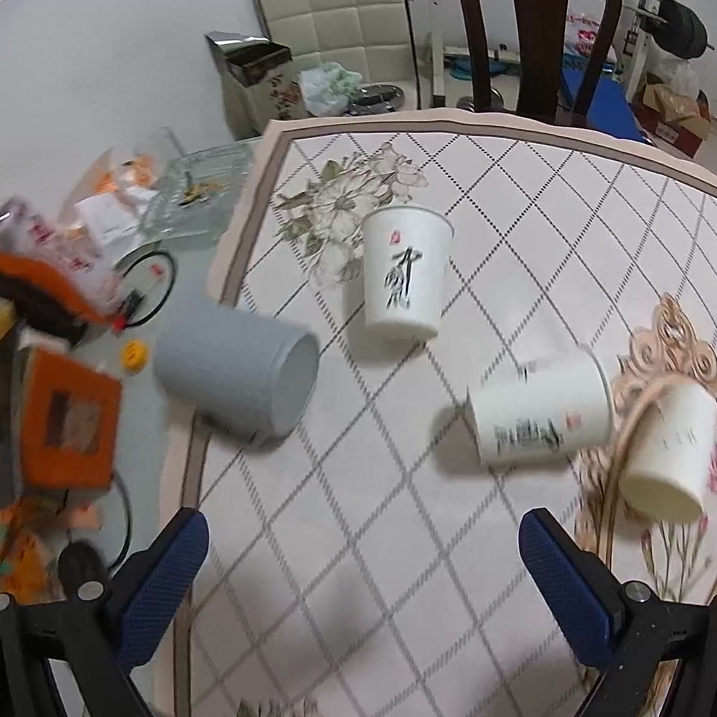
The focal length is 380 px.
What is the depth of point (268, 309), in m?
0.321
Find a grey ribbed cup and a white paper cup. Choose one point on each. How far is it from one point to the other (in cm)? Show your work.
Grey ribbed cup: at (246, 369), depth ≈ 22.7 cm
White paper cup: at (407, 241), depth ≈ 24.2 cm
Difference in the image plane ≈ 13.6 cm
Depth difference = 24.2 − 22.7 = 1.5 cm
Distance = √(difference in the image plane² + depth difference²) = √(13.6² + 1.5²) = 13.7 cm
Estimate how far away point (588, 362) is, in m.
0.202
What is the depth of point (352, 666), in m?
0.240
